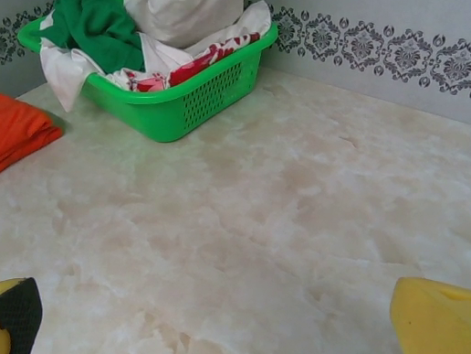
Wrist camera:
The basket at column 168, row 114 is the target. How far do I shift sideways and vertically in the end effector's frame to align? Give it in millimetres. 53 mm left, 66 mm down.
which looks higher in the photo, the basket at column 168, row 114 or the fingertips The basket at column 168, row 114.
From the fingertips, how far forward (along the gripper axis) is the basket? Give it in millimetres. 342 mm.
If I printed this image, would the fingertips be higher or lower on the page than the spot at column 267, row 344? Higher.
